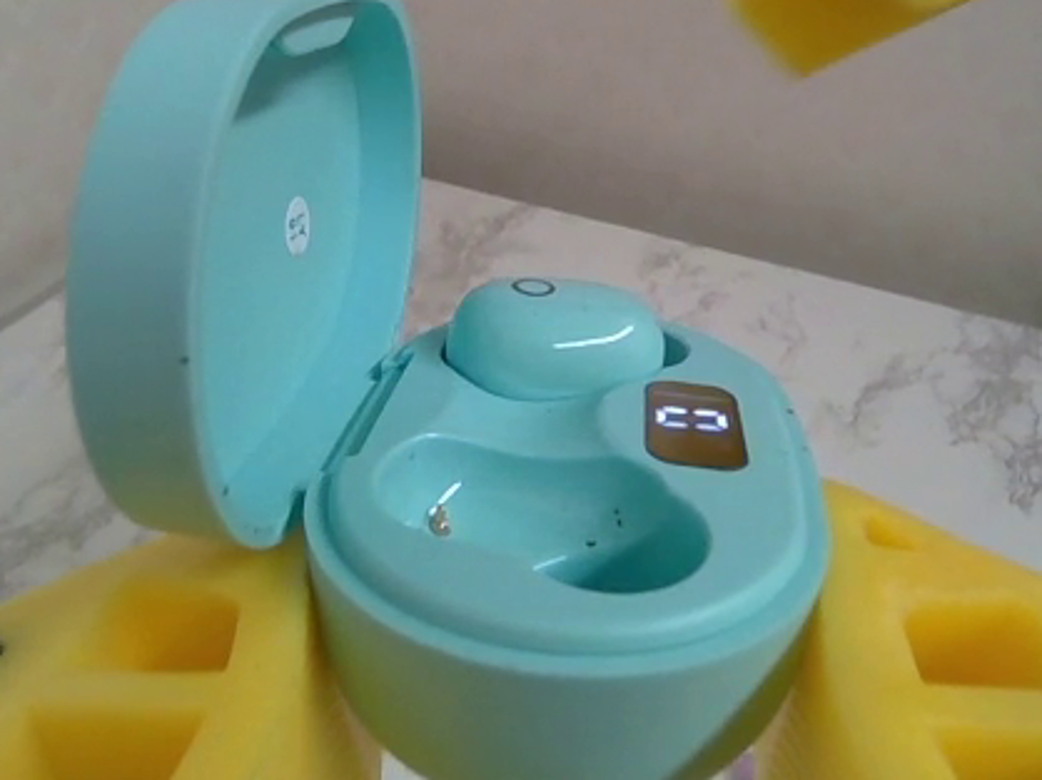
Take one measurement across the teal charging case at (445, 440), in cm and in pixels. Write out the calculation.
Physical span ≈ 5.8 cm
Edge pixels: (104, 97), (747, 744)
Span in the image = √((747 - 104)² + (744 - 97)²) = 912 px
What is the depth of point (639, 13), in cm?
75.0
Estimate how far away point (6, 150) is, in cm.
62.9
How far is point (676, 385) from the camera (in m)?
0.089
